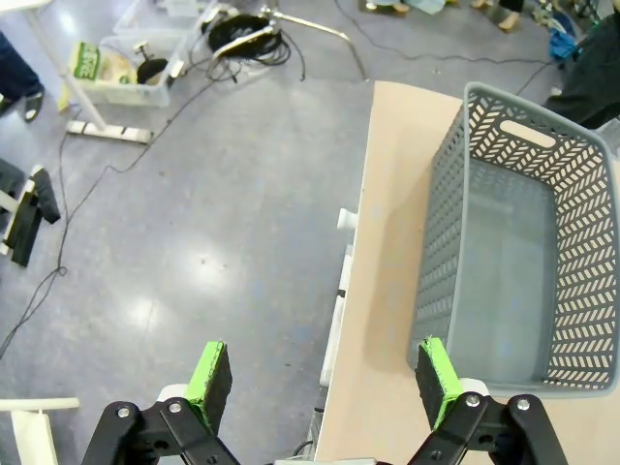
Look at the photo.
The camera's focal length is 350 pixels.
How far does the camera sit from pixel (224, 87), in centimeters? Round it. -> 149
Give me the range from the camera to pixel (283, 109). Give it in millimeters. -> 1455
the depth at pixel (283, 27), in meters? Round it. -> 1.64
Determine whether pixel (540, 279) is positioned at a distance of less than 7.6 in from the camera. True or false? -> false
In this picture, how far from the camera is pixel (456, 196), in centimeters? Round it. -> 30
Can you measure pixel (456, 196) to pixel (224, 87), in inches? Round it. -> 57
